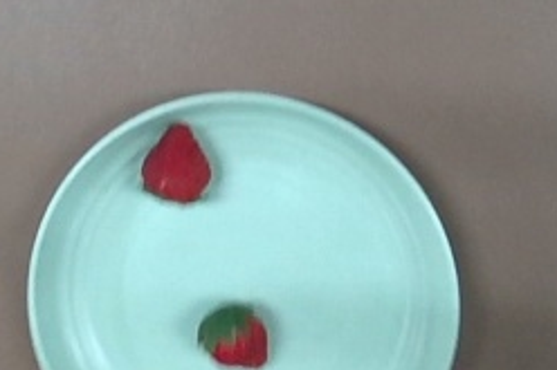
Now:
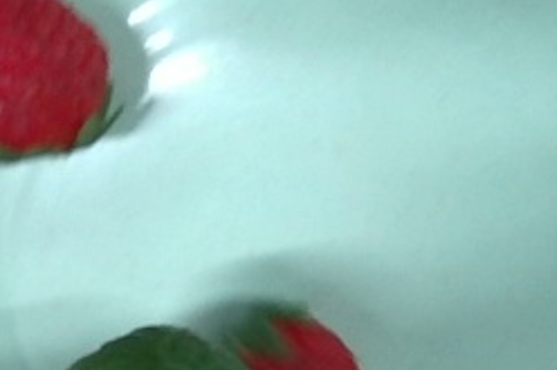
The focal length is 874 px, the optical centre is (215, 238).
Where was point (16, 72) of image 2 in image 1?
[180, 173]
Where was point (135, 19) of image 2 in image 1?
[225, 165]
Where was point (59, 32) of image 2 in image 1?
[198, 161]
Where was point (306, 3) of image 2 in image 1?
[288, 181]
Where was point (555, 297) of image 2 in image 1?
[341, 324]
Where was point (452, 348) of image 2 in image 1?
[296, 330]
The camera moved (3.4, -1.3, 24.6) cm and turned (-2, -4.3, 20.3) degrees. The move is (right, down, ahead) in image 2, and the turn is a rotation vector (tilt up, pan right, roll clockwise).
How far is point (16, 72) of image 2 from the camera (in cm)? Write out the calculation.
In image 1: (180, 173)
Lens distortion: small
Corrected for the turn = (180, 173) rotated by (2, 4.3, -20.3) degrees = (218, 148)
Parallax in x = 218 - 16 = 202 px
Pixels from centre = 218 - 215 = 3 px
Depth = (focal length · move right - pixels from centre · move ahead) / parallax = (874 · 3.4 - 3 · 24.6) / 202 = (2971.6 - 73.8) / 202 = 2897.8 / 202 = 14.3 cm
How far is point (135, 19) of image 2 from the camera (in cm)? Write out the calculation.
In image 1: (225, 165)
Lens distortion: small
Corrected for the turn = (225, 165) rotated by (2, 4.3, -20.3) degrees = (258, 124)
Parallax in x = 258 - 135 = 123 px
Pixels from centre = 258 - 215 = 43 px
Depth = (focal length · move right - pixels from centre · move ahead) / parallax = (874 · 3.4 - 43 · 24.6) / 123 = (2971.6 - 1057.8) / 123 = 1913.8 / 123 = 15.6 cm
